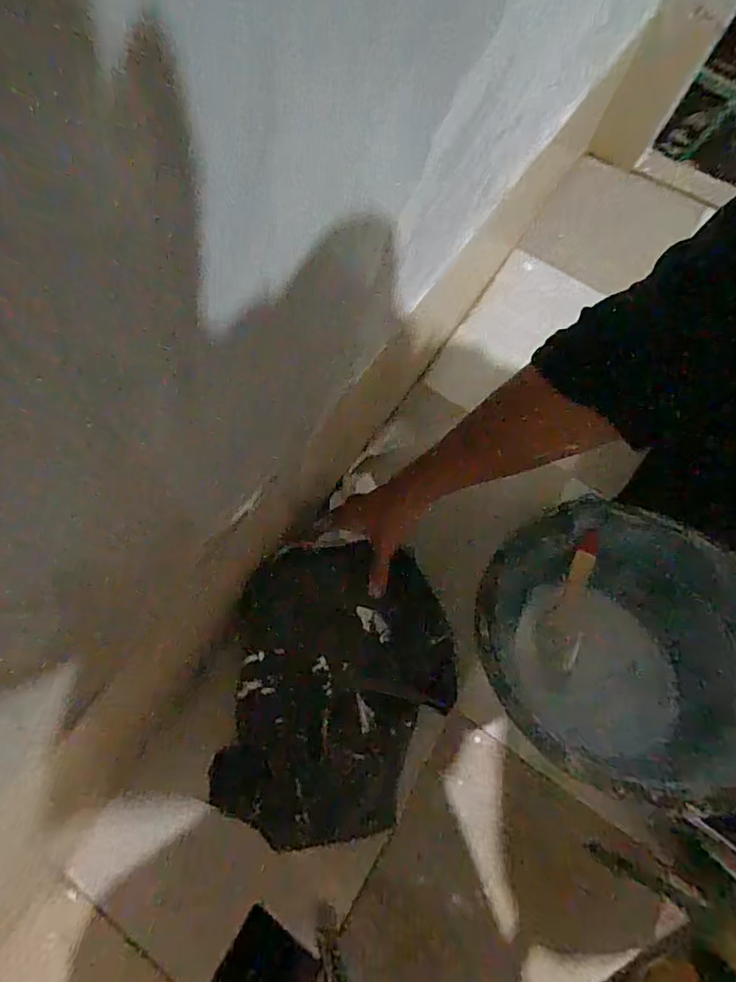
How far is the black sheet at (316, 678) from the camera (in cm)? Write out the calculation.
Edges: (336, 546), (336, 845)
Physical size across the view ≈ 34.8 cm
Size in pixels = 845 - 546 = 299 px
Focal length ≈ 510 px
Depth = focal length × physical size / size in pixels = 510 × 34.8 / 299 = 59.4 cm
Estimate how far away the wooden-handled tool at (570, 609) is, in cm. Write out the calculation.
Edges: (588, 531), (560, 671)
Physical size across the view ≈ 15.5 cm
Size in pixels = √((588 - 560)² + (671 - 531)²) = 143 px
Depth = focal length × physical size / size in pixels = 510 × 15.5 / 143 = 55.3 cm
